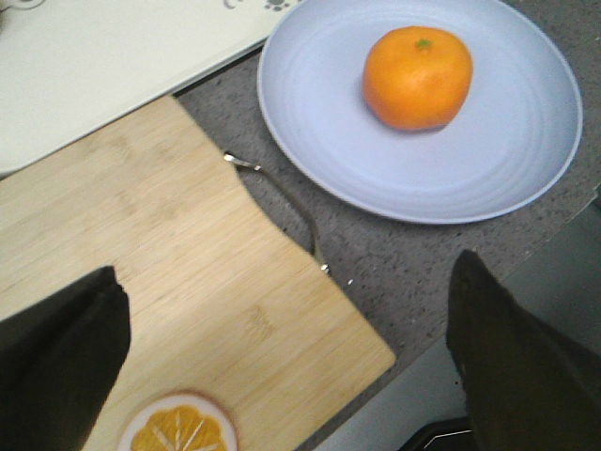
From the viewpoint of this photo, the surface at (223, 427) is 23.3 cm away.
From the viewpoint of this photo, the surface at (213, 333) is 25.7 cm away.
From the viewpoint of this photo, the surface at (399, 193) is 31.5 cm away.
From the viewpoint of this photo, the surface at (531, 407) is 7.5 cm away.
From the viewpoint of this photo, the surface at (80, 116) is 33.8 cm away.
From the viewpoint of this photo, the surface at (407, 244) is 30.3 cm away.
